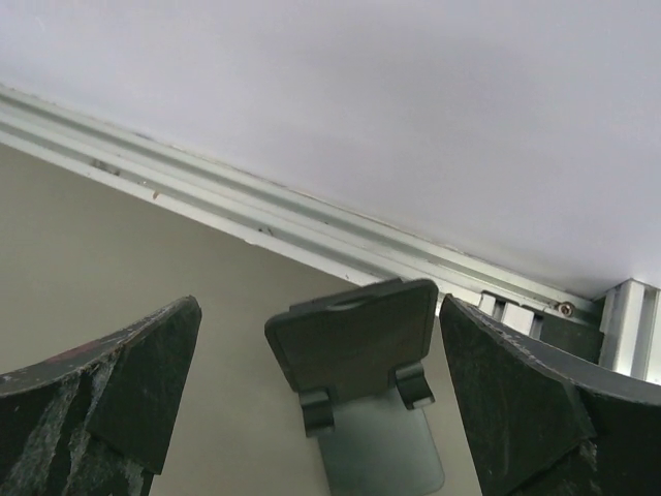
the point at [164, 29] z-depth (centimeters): 23.4
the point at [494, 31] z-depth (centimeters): 16.3
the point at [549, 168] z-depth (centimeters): 21.9
